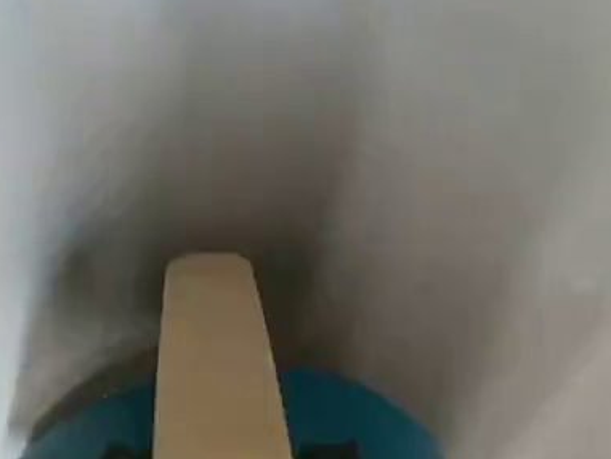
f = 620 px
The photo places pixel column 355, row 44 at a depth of 23 centimetres.
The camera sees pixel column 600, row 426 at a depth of 34 centimetres.
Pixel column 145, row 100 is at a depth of 22 centimetres.
